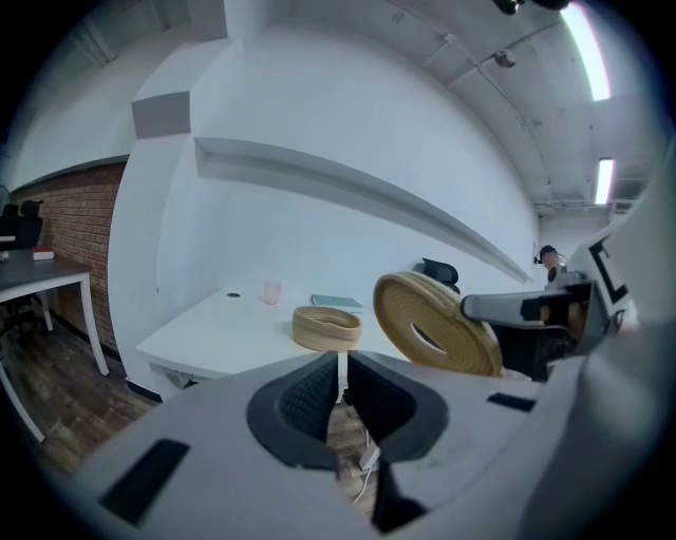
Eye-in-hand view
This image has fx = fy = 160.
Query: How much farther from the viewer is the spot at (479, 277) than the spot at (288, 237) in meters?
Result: 0.589
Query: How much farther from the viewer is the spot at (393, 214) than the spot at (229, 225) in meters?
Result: 0.275
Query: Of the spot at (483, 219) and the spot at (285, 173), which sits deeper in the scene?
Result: spot at (483, 219)
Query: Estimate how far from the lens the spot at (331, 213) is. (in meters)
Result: 0.863
